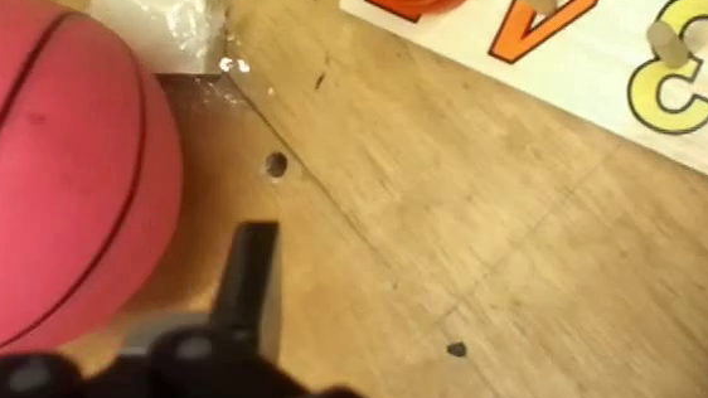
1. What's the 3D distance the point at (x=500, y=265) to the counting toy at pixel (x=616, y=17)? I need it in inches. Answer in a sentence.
It comes to 3.3 inches.
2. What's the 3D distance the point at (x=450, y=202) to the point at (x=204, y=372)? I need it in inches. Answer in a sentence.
It comes to 7.6 inches.
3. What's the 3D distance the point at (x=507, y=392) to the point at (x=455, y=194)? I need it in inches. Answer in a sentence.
It comes to 2.5 inches.
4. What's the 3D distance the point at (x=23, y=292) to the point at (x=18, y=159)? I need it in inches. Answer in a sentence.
It comes to 1.5 inches.
